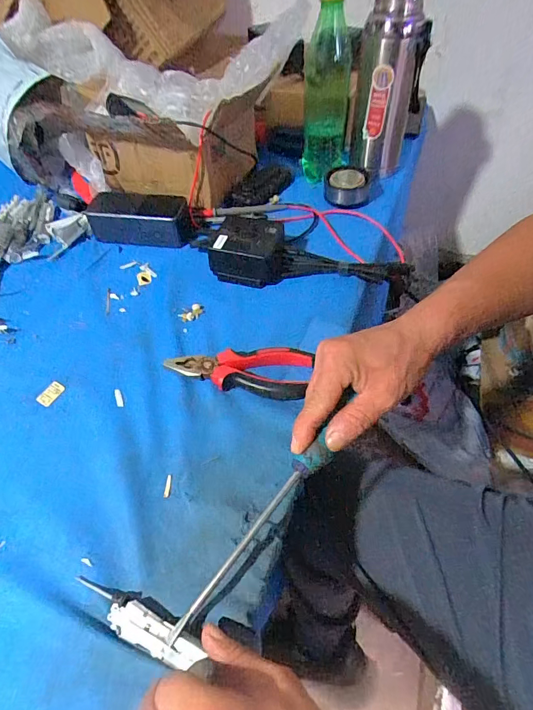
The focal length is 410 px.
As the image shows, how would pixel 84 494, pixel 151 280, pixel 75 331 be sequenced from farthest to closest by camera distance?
pixel 151 280, pixel 75 331, pixel 84 494

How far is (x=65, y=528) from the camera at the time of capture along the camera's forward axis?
0.339 metres

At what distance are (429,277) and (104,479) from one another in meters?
0.901

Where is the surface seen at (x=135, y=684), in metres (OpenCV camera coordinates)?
(-0.085, 0.215, 0.270)

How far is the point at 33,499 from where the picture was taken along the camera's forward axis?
35.7 centimetres

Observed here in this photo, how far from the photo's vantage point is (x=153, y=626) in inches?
10.98

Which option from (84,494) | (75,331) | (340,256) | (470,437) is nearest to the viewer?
(84,494)

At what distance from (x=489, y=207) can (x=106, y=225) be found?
0.803 m

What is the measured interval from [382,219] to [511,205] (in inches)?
15.75

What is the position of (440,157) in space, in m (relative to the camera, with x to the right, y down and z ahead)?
(0.384, -0.434, 0.911)

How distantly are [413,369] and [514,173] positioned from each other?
78.9cm

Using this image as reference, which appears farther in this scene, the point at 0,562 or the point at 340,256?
the point at 340,256

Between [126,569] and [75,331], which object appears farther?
[75,331]

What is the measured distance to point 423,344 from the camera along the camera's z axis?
319 millimetres

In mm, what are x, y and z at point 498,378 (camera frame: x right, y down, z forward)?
(489, 50, 874)

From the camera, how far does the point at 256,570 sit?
0.311 metres

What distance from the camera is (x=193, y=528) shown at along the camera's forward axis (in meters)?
0.334

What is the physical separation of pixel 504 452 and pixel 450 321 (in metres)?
0.822

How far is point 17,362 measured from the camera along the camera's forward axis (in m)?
0.448

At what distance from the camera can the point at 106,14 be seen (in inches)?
24.45

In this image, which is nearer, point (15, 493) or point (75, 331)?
point (15, 493)

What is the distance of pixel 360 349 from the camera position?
1.030ft

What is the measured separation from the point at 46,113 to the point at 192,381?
45.2 cm
